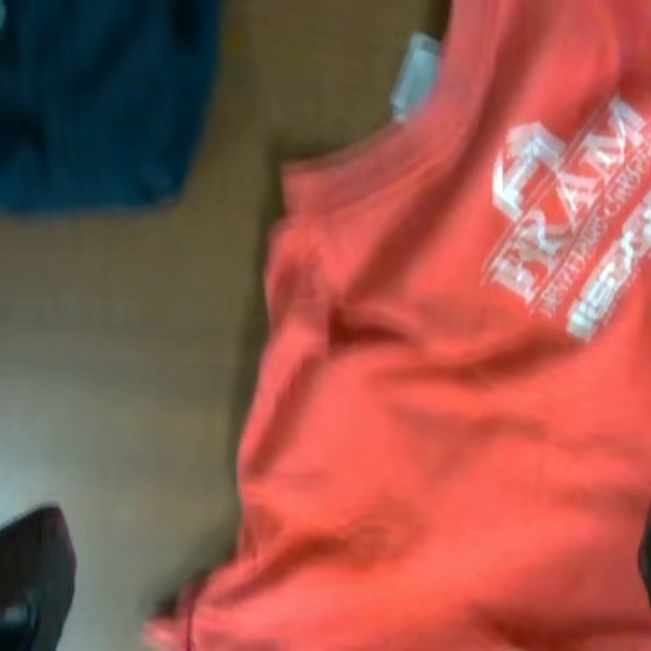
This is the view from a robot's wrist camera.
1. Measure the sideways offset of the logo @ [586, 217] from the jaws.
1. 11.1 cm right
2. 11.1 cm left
1
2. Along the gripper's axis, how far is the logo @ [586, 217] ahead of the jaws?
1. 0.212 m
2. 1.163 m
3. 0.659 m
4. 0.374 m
1
